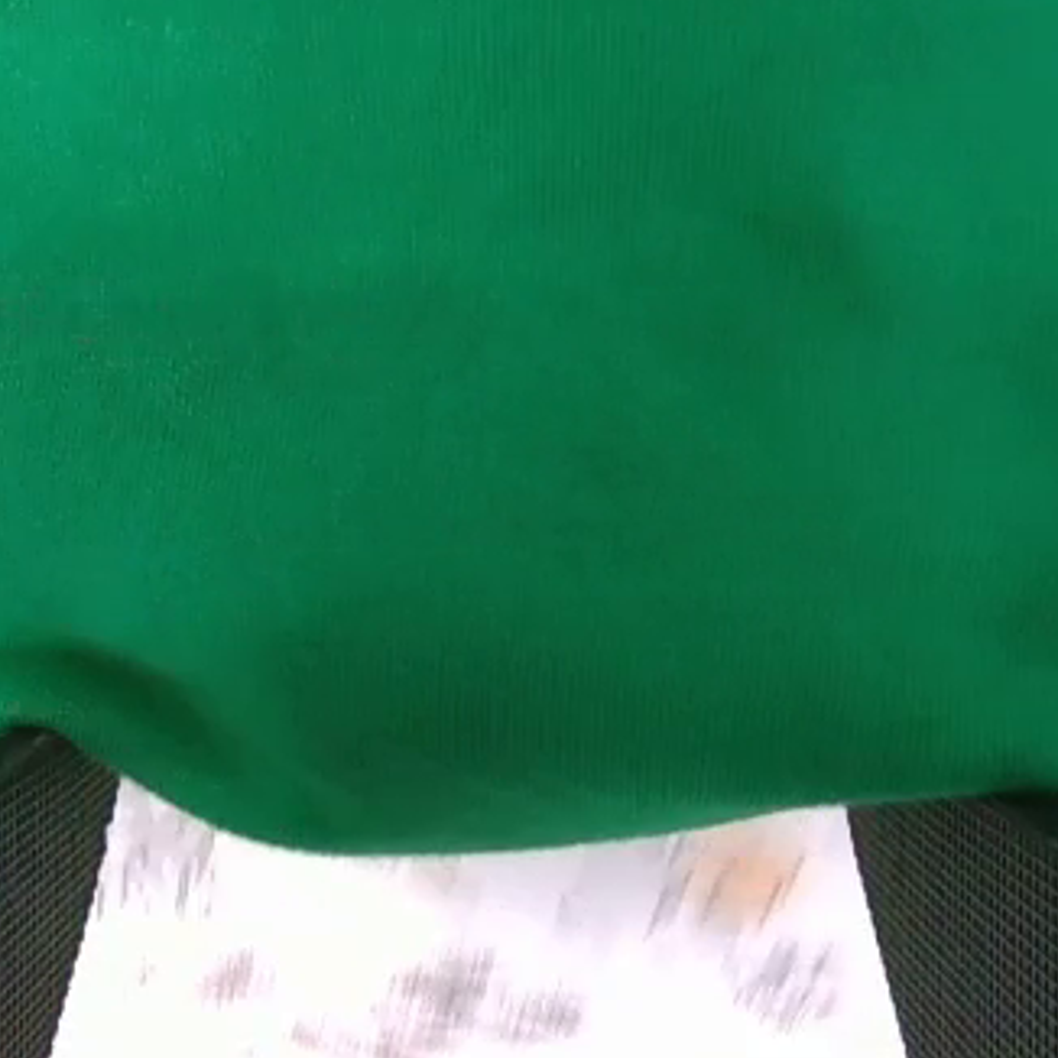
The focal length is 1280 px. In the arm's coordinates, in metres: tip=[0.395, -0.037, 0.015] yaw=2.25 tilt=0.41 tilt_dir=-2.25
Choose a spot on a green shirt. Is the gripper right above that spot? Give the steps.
Green shirt: at (462, 303)
Spot straight below the gripper: (476, 723)
Gap right in the image ≈ -0.001 m
Gap up in the image ≈ 0.050 m
Image right, in the arm's axes = (cos(yaw), sin(yaw)) = (cos(2.25), sin(2.25)) = (-0.628, 0.778)
Image up, in the arm's axes = (-sin(yaw), cos(yaw)) = (-0.778, -0.628)
Move = gap right × image right + gap up × image up = -0.001 × (-0.628, 0.778) + 0.050 × (-0.778, -0.628) = (-0.038, -0.032) m
New position = tip + move = (0.395, -0.037) + (-0.038, -0.032) = (0.357, -0.069) m
Distance to move = √((-0.038)² + (-0.032)²) = 0.050 m
Lined up (within 0.02 m)? 0.050 ≥ 0.02, so no
